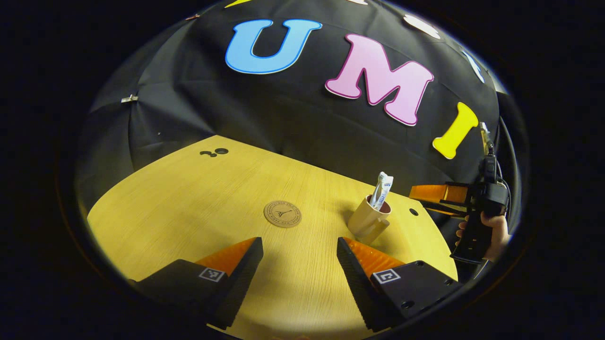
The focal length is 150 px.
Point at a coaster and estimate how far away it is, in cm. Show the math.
Pixel: (283, 214)
Opposite edges: (263, 214), (301, 214)
Apparent size = 301 - 263 = 38 px
True size ≈ 8.6 cm
Distance from the camera = focal length · true size / apparent size = 150 · 8.6 / 38 = 33.9 cm
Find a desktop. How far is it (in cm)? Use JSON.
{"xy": [188, 199], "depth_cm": 25.9}
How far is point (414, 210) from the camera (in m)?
0.512
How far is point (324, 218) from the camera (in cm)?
35.4
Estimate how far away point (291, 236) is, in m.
0.278
